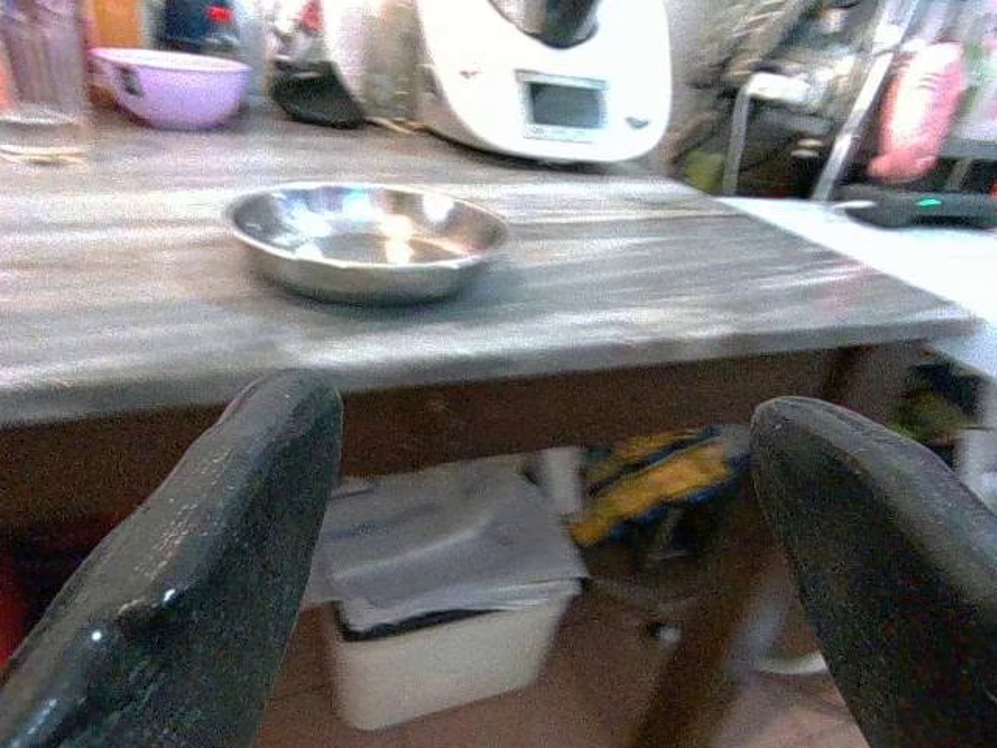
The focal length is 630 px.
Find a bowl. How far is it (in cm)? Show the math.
Pixel: (340, 242)
Endpoints: (239, 239), (496, 248)
Size in pixels = √((496 − 239)² + (248 − 239)²) = 257 px
Physical size ≈ 13.9 cm
Depth = focal length × physical size ÷ size in pixels = 630 × 13.9 ÷ 257 = 34.1 cm
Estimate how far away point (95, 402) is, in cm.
24.4
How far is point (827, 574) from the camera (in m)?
0.081
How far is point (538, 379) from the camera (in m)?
0.356
